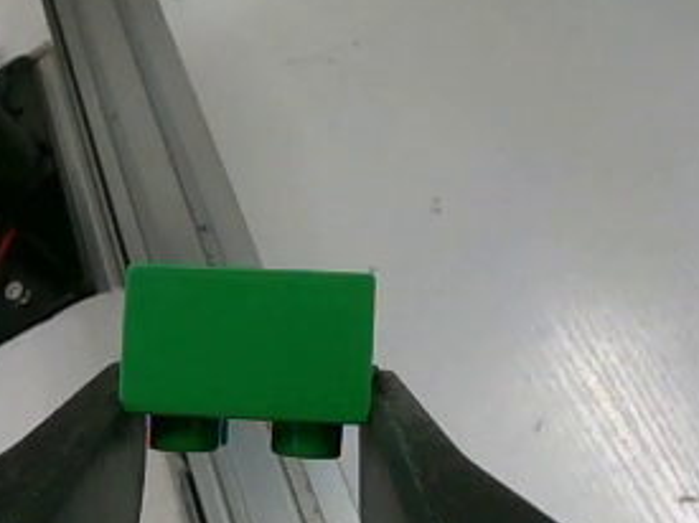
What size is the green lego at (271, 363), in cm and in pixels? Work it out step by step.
True size ≈ 3.1 cm
Edge pixels: (124, 356), (373, 368)
Size in pixels = √((373 − 124)² + (368 − 356)²) = 249 px
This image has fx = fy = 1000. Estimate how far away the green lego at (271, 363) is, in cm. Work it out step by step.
Depth = focal length × true size ÷ size in pixels = 1000 × 3.1 ÷ 249 = 12.4 cm
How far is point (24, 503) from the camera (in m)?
0.091
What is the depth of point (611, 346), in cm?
37.4
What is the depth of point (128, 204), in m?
0.529
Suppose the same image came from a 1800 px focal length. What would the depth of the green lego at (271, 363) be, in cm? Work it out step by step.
Depth = focal length × true size ÷ size in pixels = 1800 × 3.1 ÷ 249 = 22.4 cm
